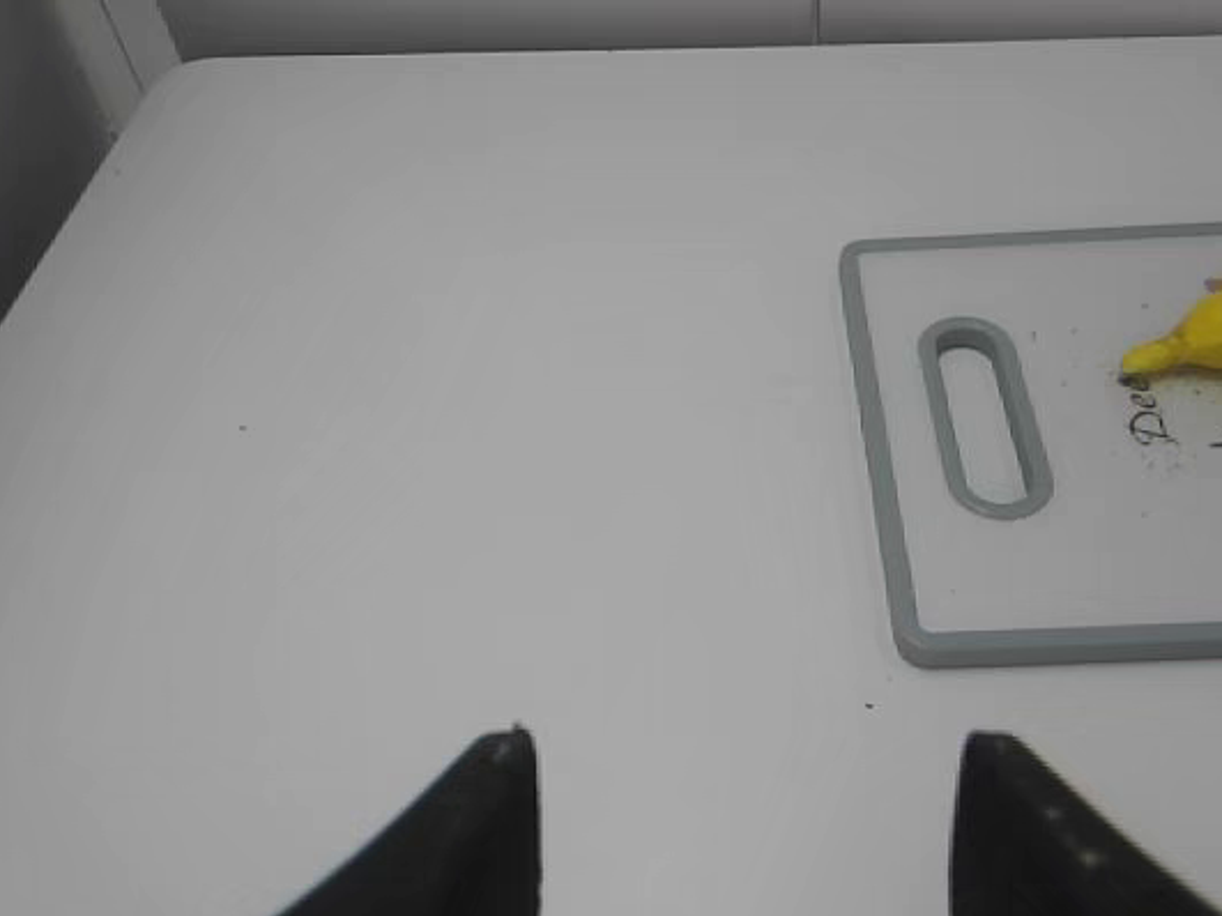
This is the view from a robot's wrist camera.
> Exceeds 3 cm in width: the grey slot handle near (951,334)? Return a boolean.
True
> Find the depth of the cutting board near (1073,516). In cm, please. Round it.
It's roughly 42 cm from the lens.
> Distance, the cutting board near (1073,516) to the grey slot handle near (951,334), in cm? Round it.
It's about 11 cm.
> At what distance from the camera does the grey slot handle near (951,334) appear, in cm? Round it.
Its depth is about 49 cm.
